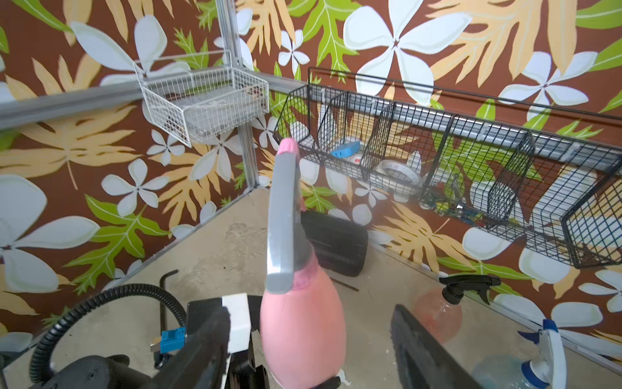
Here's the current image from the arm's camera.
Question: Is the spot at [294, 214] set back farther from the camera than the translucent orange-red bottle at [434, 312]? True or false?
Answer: false

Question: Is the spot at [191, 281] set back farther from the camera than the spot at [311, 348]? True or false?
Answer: true

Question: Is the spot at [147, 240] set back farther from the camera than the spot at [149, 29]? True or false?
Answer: true

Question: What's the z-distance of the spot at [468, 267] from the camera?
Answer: From the lens, the spot at [468, 267] is about 0.573 meters away.

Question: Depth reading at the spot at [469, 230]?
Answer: The picture puts the spot at [469, 230] at a depth of 0.526 meters.

